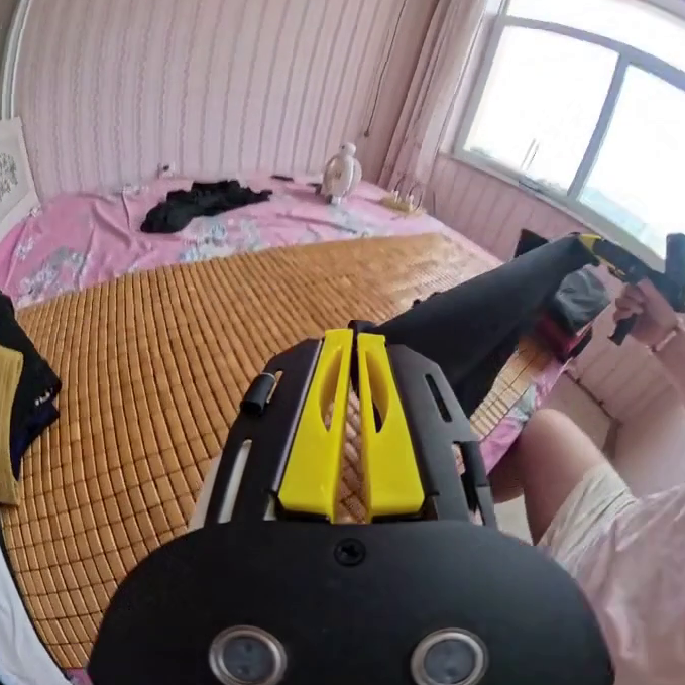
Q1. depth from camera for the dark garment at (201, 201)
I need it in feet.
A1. 4.2

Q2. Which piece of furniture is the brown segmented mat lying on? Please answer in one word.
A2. Bed

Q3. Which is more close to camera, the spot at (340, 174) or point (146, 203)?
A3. point (146, 203)

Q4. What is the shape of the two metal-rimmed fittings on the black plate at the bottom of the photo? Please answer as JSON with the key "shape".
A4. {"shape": "round"}

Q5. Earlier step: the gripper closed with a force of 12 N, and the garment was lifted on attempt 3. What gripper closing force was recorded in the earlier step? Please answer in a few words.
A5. A force of 12 N

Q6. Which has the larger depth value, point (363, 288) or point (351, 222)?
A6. point (351, 222)

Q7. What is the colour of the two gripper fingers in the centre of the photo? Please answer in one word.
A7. Yellow

